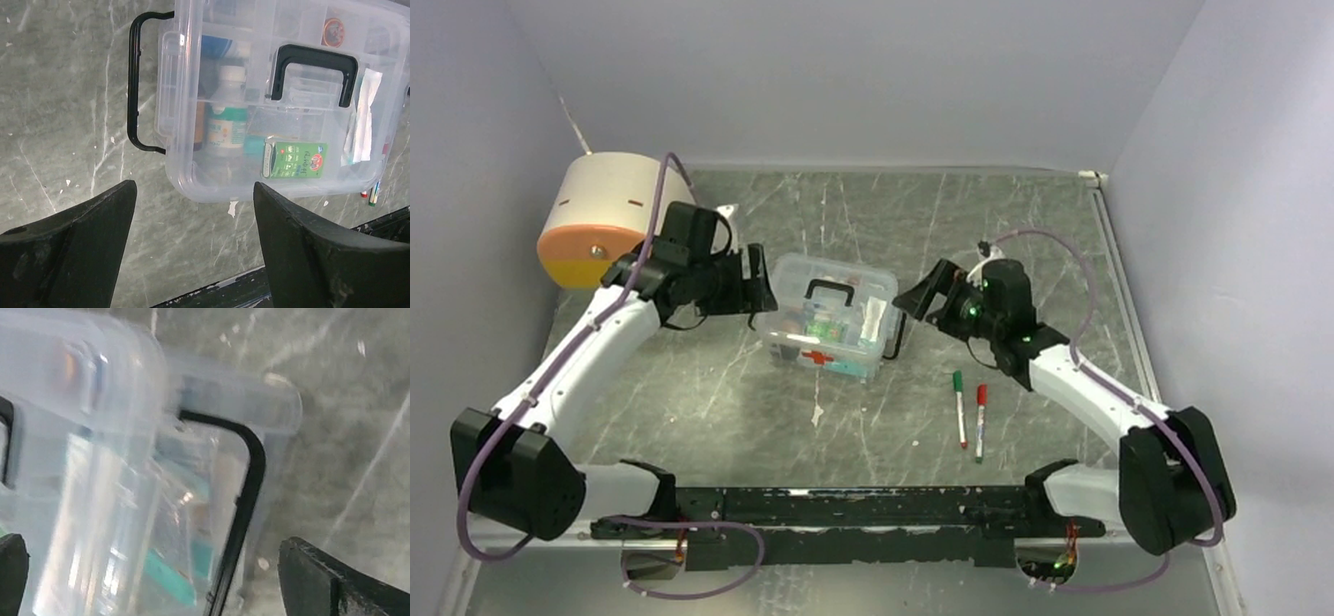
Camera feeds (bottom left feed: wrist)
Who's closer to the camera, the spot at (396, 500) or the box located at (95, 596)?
the box located at (95, 596)
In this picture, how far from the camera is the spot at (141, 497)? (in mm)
around 169 mm
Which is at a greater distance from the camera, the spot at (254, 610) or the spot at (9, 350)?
the spot at (254, 610)
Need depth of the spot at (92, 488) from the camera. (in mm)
around 169 mm
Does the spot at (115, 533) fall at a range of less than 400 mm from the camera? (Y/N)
Y
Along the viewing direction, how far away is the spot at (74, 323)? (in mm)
around 184 mm
